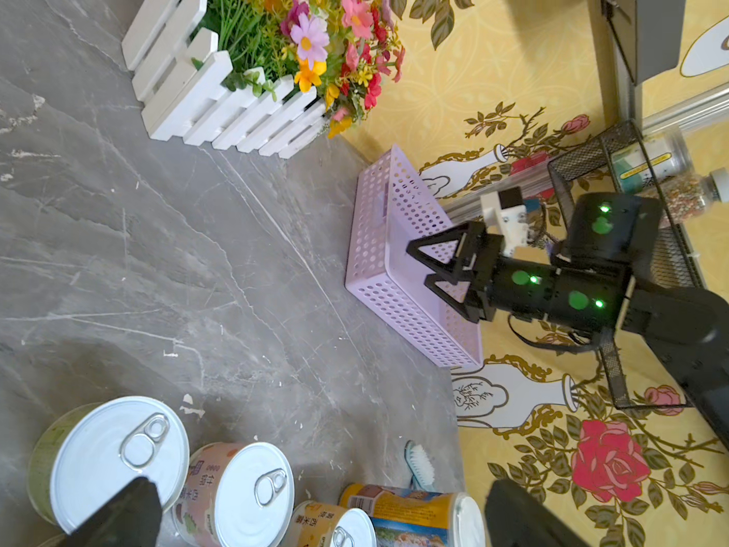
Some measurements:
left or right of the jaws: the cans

Left.

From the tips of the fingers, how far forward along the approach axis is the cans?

Roughly 0.106 m.

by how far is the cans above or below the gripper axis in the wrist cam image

0.154 m down.

